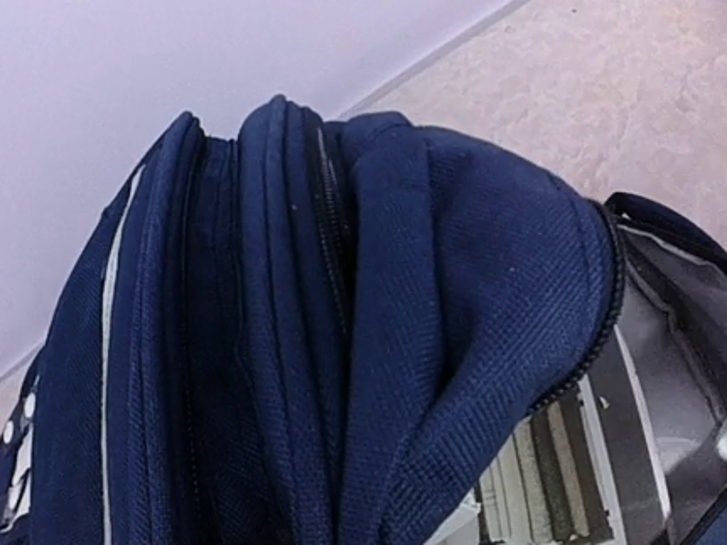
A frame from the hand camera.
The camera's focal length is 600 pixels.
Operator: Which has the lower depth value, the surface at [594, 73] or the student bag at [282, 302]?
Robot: student bag at [282, 302]
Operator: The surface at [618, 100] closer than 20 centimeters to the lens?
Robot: No
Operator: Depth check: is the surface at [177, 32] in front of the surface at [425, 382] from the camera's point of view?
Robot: No
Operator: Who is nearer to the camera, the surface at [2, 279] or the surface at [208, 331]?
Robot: surface at [208, 331]
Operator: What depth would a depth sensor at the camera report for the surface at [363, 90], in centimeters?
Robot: 62.1
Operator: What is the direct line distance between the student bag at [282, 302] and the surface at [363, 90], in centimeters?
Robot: 56.4
